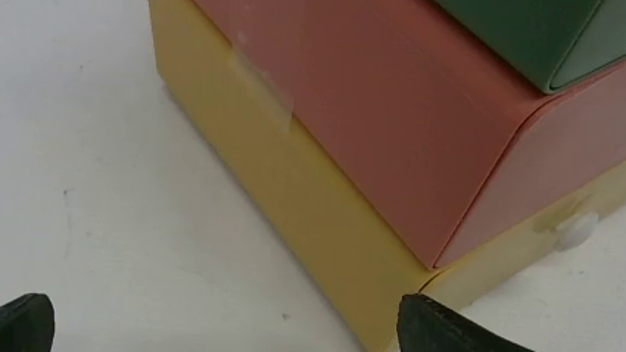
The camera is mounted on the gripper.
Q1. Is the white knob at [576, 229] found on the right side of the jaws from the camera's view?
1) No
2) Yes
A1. 2

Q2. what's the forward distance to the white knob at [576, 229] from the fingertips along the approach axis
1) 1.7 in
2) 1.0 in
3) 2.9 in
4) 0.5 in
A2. 3

